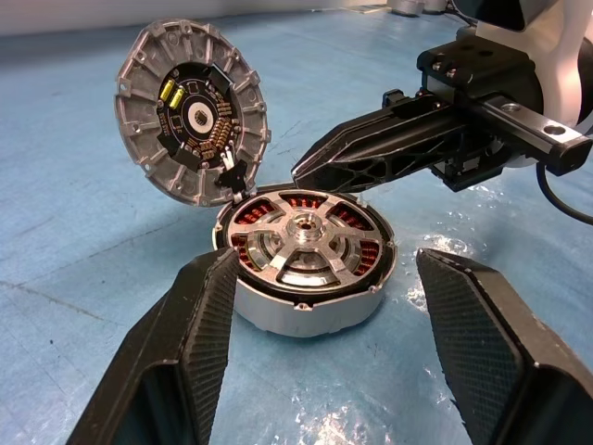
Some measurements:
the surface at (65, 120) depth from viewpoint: 0.318m
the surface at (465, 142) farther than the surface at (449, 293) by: 0.068m
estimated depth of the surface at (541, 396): 0.061m
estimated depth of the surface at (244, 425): 0.145m
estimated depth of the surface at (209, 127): 0.193m
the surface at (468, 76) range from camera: 0.143m
